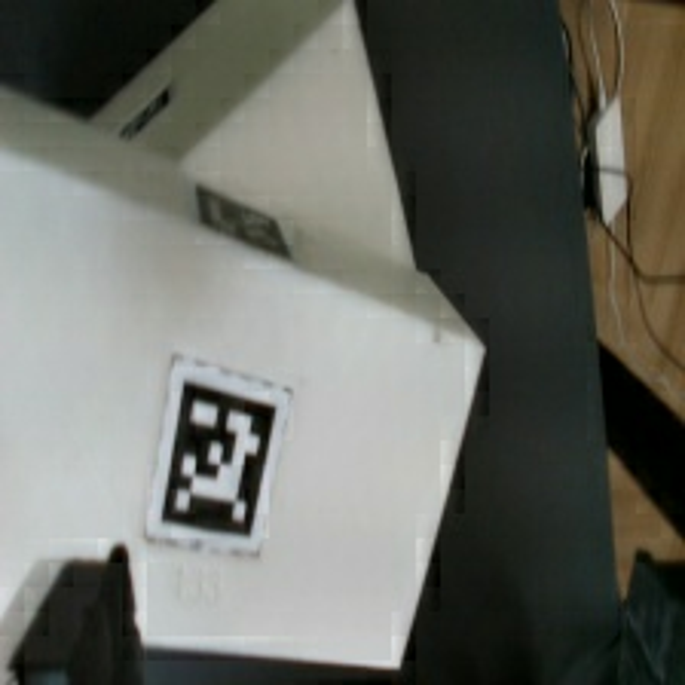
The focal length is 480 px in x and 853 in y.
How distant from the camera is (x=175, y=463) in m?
0.10

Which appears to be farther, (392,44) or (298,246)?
(392,44)

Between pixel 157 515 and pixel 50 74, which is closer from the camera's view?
pixel 157 515

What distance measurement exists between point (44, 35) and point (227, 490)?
0.18 m

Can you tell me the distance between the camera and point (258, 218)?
4.60 inches

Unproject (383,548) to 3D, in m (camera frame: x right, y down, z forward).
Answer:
(0.009, 0.031, 0.126)

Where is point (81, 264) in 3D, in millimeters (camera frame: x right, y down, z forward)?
(-48, -7, 87)

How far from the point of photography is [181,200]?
10.0cm

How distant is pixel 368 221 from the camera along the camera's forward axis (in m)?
0.14

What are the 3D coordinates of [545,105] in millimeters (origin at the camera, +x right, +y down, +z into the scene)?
(128, -84, 312)

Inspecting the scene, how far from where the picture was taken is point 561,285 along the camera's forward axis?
347 mm

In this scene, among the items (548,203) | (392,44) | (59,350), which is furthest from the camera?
(548,203)

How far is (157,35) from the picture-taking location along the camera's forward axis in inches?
9.07

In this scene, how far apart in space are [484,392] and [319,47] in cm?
25.3

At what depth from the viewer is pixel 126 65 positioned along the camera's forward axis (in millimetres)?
229

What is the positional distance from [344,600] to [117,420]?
0.06m

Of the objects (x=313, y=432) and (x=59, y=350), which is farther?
(x=313, y=432)

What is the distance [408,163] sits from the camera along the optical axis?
289 millimetres

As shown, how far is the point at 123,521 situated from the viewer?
0.10 m

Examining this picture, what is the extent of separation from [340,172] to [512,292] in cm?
23.4

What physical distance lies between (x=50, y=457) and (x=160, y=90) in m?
0.11

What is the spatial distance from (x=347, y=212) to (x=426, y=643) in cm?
29.8

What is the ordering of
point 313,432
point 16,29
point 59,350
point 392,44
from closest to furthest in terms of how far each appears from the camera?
point 59,350, point 313,432, point 16,29, point 392,44
